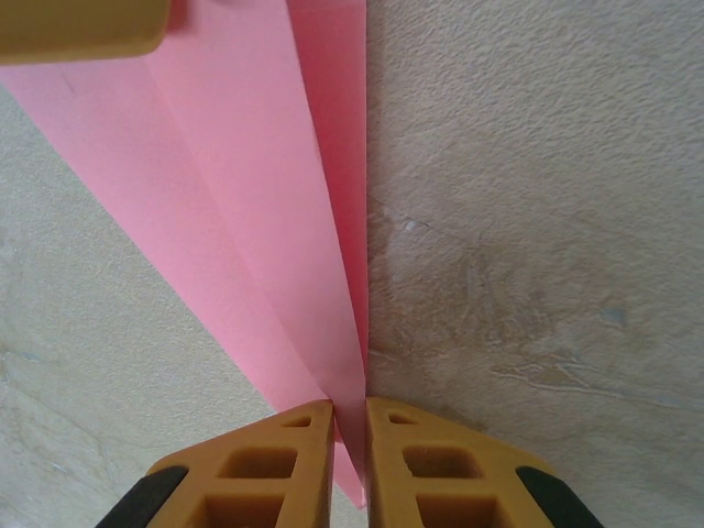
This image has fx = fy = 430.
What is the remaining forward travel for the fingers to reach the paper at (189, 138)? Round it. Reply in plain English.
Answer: The approach depth from the fingertips to the paper at (189, 138) is about 2 centimeters.
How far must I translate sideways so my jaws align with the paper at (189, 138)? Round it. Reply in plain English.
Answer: The off-center distance of the paper at (189, 138) from the gripper centerline is 3 centimeters left.
